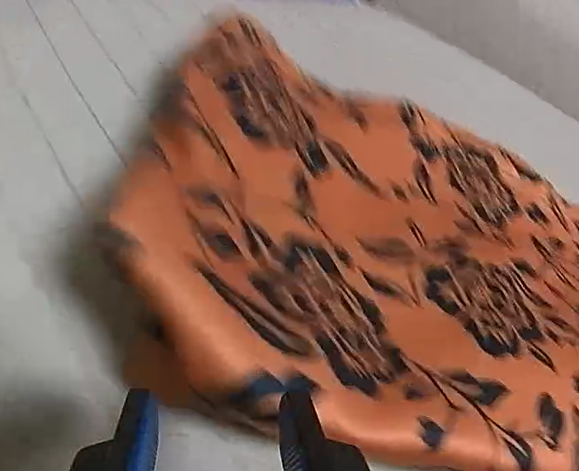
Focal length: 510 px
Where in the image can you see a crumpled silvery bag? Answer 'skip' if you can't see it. skip
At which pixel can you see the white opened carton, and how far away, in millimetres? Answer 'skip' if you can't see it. skip
